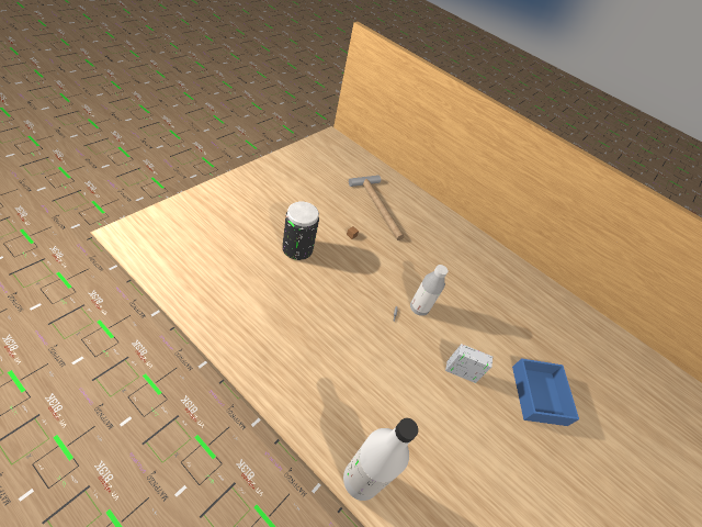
How much distance separates the camera from the hammer at column 377, row 201, in centimeters? Format: JSON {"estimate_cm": 133.6}
What distance is the spot at pixel column 384, row 209 from the camera at, in centimeters? Format: JSON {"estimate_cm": 131.6}
Kindly provide the distance between the tray at column 544, row 392 and the box at column 468, row 363. Report lengths in centimeters. Format: JSON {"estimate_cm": 23.4}
What's the range from the camera to the spot at pixel column 407, row 477, in centimeters? Format: JSON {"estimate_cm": 84.4}
which one is more distant the tray at column 544, row 392 or the bottle at column 380, row 460
Format: JSON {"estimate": "tray"}
distance camera the box at column 468, row 363
Report lengths in centimeters. Format: JSON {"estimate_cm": 96.5}
dist the bottle at column 380, row 460 to the spot at pixel column 309, row 230, in centimeters? Format: JSON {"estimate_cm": 58.5}
